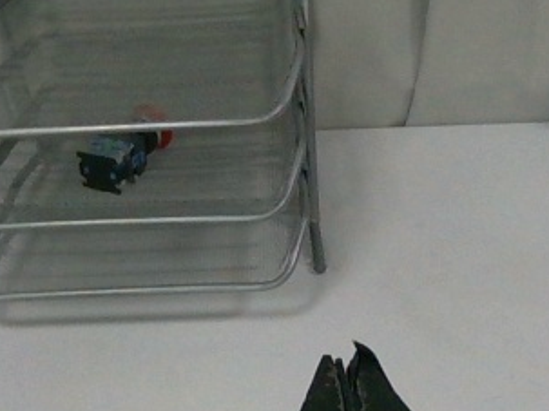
the spot at pixel x=138, y=391 z-depth: 0.468 m
nearest pick (the spot at pixel x=450, y=143, the spot at pixel x=73, y=352): the spot at pixel x=73, y=352
closer to camera (the spot at pixel x=462, y=263 vs the spot at pixel x=270, y=2): the spot at pixel x=462, y=263
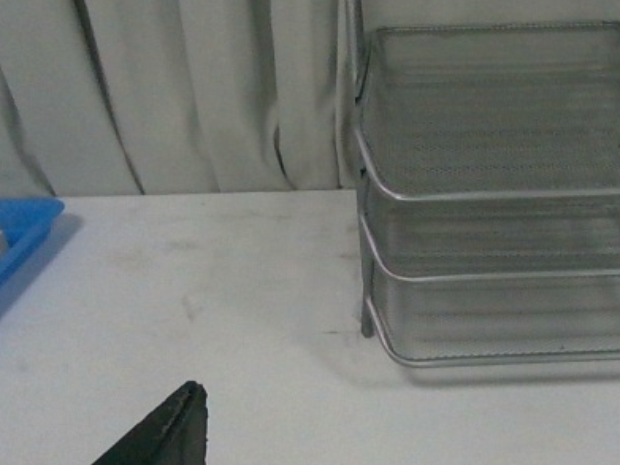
the spot at pixel x=110, y=269 z-depth: 0.656 m
nearest pick (the spot at pixel x=278, y=203, the spot at pixel x=178, y=456): the spot at pixel x=178, y=456
closer to camera (the spot at pixel x=67, y=48 vs the spot at pixel x=360, y=361): the spot at pixel x=360, y=361
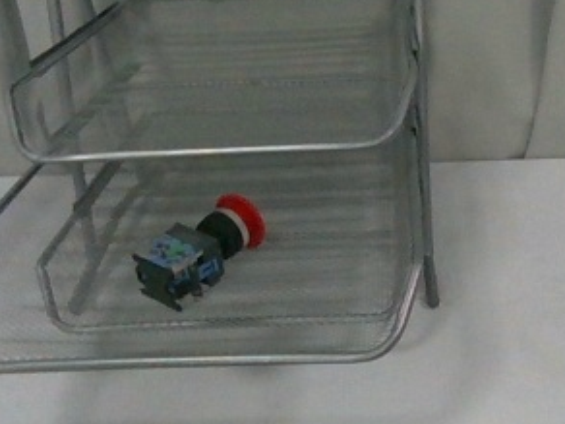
the spot at pixel x=82, y=270 z-depth: 0.628 m
nearest pick (the spot at pixel x=316, y=264, the spot at pixel x=480, y=18): the spot at pixel x=316, y=264
closer to camera (the spot at pixel x=432, y=37 vs the spot at pixel x=227, y=223): the spot at pixel x=227, y=223
